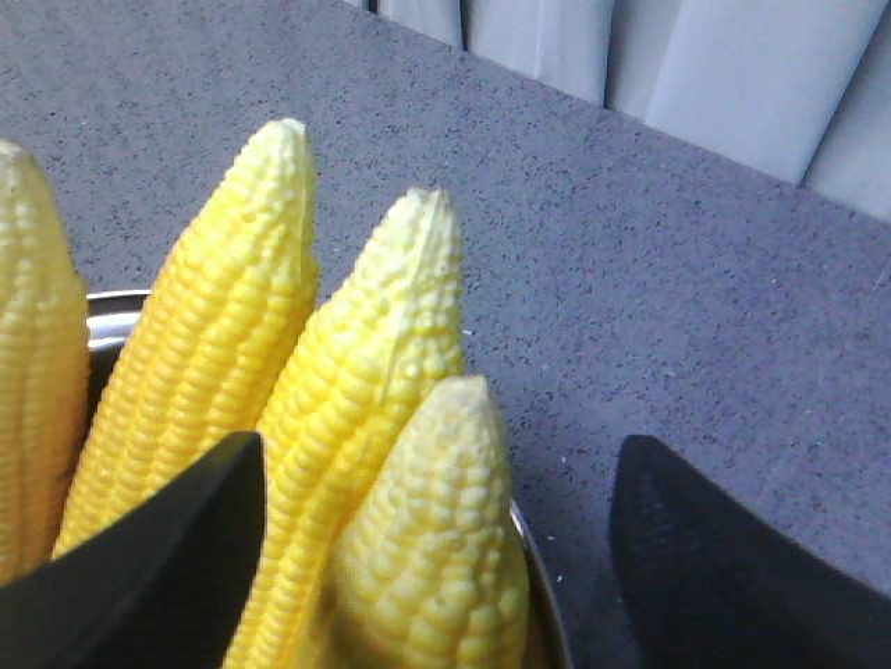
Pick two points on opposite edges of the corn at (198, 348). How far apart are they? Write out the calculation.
Physical size: about 3.7 cm
Edge pixels: (140, 320), (272, 385)
Size in the image = sqrt((272 - 140)^2 + (385 - 320)^2) = 147 px
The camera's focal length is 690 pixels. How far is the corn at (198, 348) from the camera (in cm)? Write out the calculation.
Depth = focal length * physical size / size in the image = 690 * 3.7 / 147 = 17.4 cm
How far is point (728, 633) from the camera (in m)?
0.078
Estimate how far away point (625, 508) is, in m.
0.112
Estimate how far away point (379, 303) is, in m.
0.143
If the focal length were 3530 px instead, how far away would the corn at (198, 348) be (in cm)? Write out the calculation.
Depth = focal length * physical size / size in the image = 3530 * 3.7 / 147 = 88.9 cm
